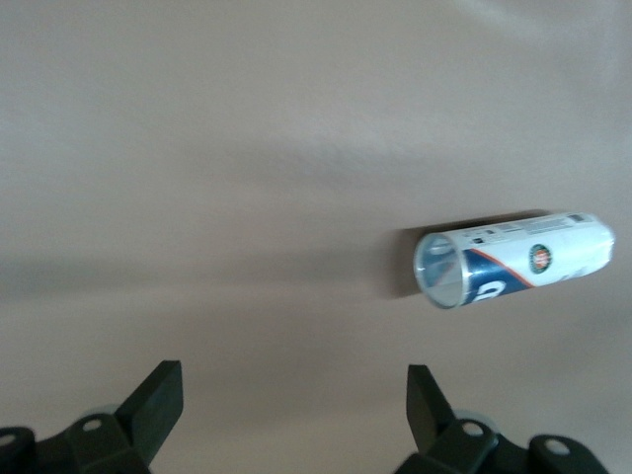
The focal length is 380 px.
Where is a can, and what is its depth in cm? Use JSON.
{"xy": [477, 264], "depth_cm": 35.2}
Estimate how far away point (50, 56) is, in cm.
25.8
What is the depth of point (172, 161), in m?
0.301
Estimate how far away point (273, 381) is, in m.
0.381
